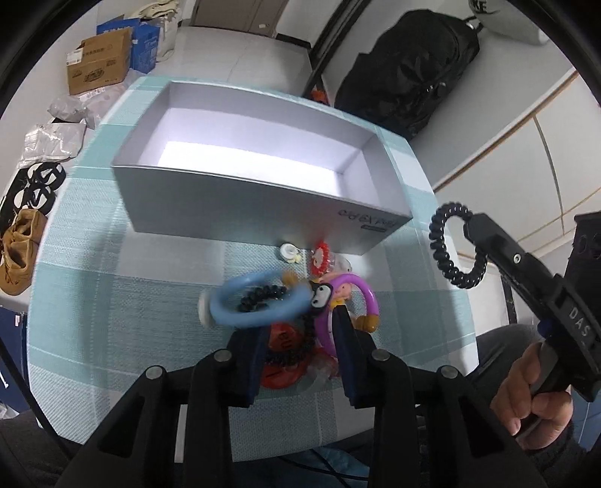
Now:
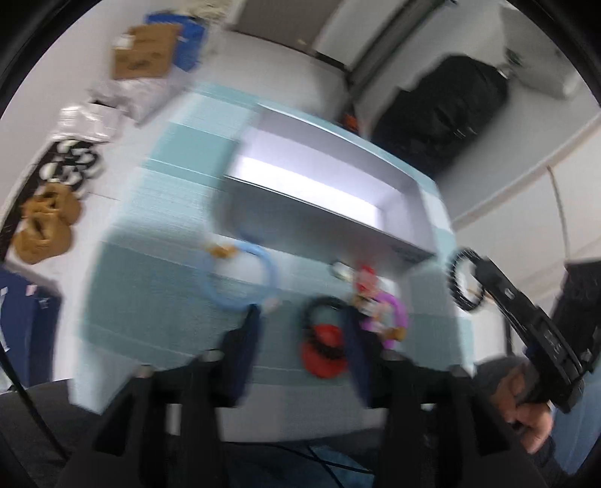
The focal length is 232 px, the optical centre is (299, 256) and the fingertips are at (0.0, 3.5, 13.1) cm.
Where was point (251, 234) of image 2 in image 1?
[171, 225]
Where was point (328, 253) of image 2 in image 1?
[271, 235]
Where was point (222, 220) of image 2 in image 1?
[133, 216]
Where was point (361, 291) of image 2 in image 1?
[317, 274]
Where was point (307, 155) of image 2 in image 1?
[236, 124]
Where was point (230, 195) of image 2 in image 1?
[127, 186]
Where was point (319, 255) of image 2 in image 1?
[260, 238]
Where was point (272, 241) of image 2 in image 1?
[198, 230]
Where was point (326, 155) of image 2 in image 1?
[259, 120]
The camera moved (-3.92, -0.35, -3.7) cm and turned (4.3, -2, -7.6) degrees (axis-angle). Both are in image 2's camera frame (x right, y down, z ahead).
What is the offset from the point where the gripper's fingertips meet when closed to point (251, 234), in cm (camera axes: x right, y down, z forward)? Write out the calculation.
Match in image 1: (171, 225)
Lens distortion: too large to triangulate
Estimated depth ≈ 16.8 cm
Right of the camera = (x - centre x) · depth / focal length = (251 - 299) · 16.8 / 232 = -3.5 cm
Down from the camera = (y - centre y) · depth / focal length = (234 - 256) · 16.8 / 232 = -1.6 cm
From the fingertips = (right, down, depth) - fingertips = (-3.5, -1.6, 16.8) - (0.0, 3.5, 13.1) = (-3.5, -5.1, 3.7) cm
Between the fingers? no
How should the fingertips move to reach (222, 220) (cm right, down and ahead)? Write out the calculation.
Match in image 1: (133, 216)
Lens distortion: too large to triangulate
Estimated depth ≈ 15.5 cm
Right of the camera ≈ -5.4 cm
Down from the camera ≈ -2.5 cm
From the fingertips = (right, down, depth) - fingertips = (-5.4, -2.5, 15.5) - (0.0, 3.5, 13.1) = (-5.4, -6.0, 2.4) cm
Between the fingers? no
